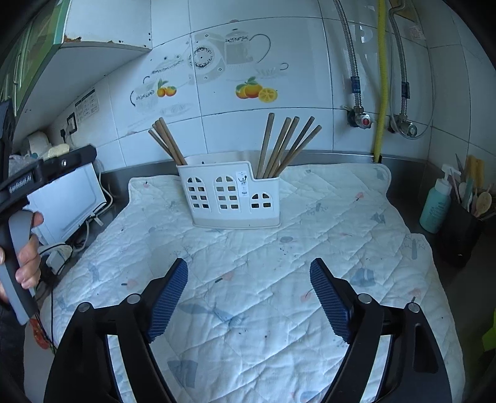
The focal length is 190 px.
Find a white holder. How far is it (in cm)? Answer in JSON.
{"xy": [224, 196], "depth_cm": 35.6}
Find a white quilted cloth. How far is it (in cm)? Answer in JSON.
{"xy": [248, 333], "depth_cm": 20.1}
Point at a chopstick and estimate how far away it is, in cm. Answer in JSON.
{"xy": [271, 162], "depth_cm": 30.4}
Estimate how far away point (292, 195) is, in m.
0.472
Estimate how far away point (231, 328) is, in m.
0.210
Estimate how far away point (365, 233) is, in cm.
32.4
